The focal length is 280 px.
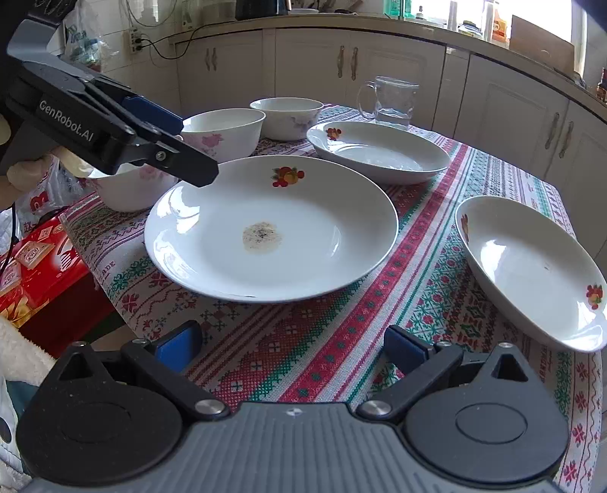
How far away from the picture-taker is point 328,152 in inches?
10.65

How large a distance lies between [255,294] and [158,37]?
1.890m

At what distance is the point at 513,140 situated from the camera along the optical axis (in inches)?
26.81

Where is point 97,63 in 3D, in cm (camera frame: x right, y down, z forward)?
(-84.3, -84.5, 75.4)

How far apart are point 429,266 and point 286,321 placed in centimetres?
11.8

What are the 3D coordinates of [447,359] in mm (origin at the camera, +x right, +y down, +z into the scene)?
(48, 31, 76)

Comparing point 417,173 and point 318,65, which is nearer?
point 417,173

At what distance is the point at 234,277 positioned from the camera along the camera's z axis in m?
0.182

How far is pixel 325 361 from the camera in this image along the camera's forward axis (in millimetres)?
142

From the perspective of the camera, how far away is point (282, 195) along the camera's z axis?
258 millimetres

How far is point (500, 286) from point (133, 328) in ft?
0.873

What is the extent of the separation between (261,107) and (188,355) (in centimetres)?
39.2

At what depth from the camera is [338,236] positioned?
0.213 meters

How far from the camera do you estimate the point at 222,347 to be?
14.7cm

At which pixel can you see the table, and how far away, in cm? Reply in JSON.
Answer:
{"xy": [323, 353], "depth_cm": 14.6}

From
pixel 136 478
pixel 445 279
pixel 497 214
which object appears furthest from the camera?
pixel 497 214

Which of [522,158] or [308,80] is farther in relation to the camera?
[308,80]

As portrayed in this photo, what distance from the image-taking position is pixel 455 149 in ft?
1.371
